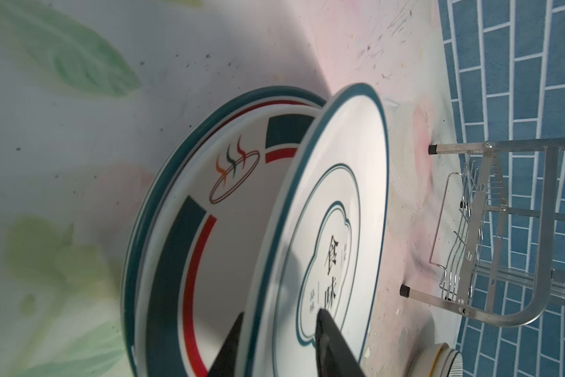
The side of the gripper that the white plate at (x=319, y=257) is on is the right.
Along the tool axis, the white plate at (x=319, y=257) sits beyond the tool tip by 4cm.
